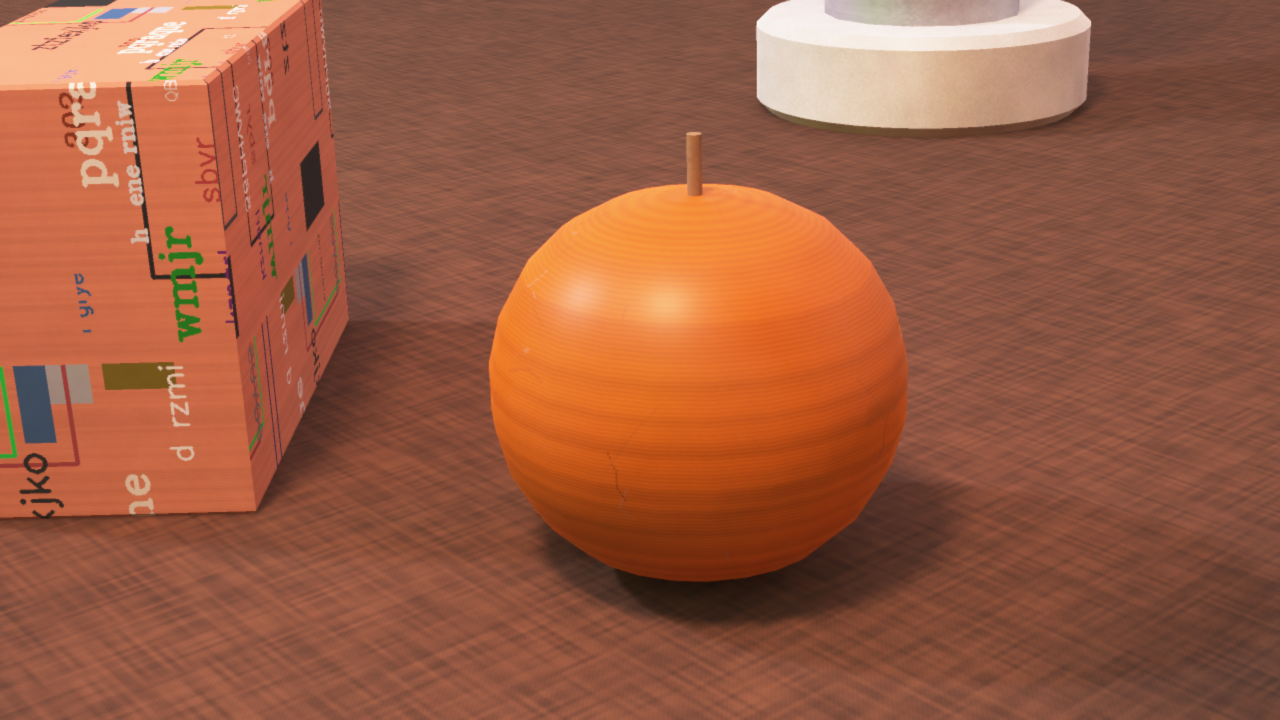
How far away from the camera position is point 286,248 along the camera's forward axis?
0.356 meters

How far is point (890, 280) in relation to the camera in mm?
448

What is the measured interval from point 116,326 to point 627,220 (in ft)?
0.331

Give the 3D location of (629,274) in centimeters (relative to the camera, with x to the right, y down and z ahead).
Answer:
(-0.2, -1.3, 26.4)

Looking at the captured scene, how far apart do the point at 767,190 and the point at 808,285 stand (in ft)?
0.907

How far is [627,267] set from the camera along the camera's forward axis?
264 millimetres

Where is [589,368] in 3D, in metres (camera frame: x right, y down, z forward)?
(-0.008, 0.001, 0.261)

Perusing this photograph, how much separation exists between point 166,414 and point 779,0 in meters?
0.645

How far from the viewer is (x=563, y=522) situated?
0.909 feet

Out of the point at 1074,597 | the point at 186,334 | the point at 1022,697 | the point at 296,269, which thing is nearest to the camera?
the point at 1022,697

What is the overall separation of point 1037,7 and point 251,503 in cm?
42.1

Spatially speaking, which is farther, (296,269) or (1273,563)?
(296,269)

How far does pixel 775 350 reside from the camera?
0.849ft

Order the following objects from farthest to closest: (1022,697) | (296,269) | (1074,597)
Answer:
1. (296,269)
2. (1074,597)
3. (1022,697)

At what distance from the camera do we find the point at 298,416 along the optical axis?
0.364 metres

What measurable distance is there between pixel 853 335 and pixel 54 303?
0.145 metres

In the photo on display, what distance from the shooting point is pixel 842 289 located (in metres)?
0.269

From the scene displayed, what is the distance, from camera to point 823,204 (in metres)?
0.521

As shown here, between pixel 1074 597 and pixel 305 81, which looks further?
pixel 305 81

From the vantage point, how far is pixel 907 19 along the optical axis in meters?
0.609

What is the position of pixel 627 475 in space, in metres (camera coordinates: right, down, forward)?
(-0.002, 0.018, 0.262)

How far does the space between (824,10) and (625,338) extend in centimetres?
41.1

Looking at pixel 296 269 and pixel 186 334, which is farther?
pixel 296 269
